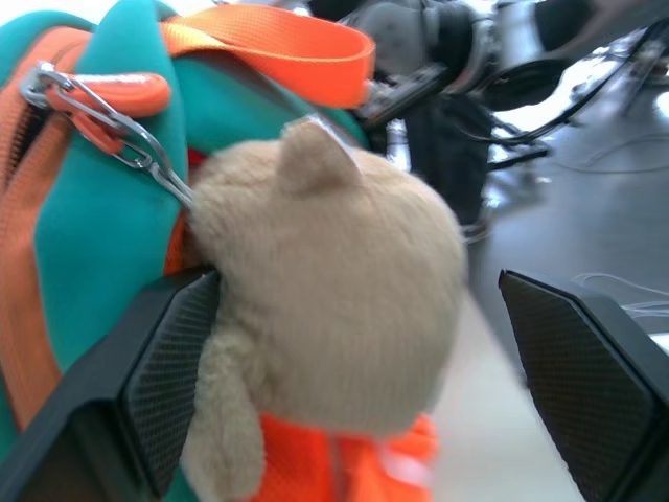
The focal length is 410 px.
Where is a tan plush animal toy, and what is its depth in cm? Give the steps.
Location: (328, 314)
Endpoints: (219, 309), (458, 316)
Size in the image = √((458 - 219)² + (316 - 309)²) = 239 px
Physical size ≈ 5.5 cm
Depth = focal length · physical size / size in the image = 410 · 5.5 / 239 = 9.4 cm
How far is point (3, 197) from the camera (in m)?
0.087
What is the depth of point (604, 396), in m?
0.066
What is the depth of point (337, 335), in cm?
9.2
